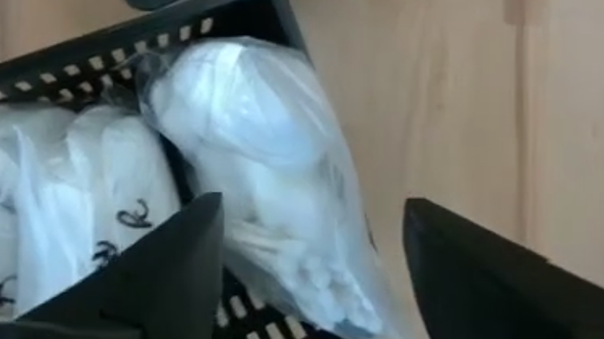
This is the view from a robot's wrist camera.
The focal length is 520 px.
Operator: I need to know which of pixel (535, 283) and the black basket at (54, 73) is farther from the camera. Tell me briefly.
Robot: The black basket at (54, 73), by depth.
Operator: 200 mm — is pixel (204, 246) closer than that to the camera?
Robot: yes
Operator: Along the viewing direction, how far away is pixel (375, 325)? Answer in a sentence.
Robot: Pixel (375, 325) sits about 142 mm away.
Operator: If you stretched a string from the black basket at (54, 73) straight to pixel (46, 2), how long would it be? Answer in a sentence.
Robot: My estimate is 58 mm.
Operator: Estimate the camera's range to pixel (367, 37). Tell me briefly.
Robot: Estimated at 215 mm.
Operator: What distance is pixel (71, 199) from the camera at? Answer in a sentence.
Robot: I'd estimate 123 mm.
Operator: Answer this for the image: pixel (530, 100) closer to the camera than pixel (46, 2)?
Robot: no
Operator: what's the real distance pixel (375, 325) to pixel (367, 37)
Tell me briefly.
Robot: roughly 120 mm
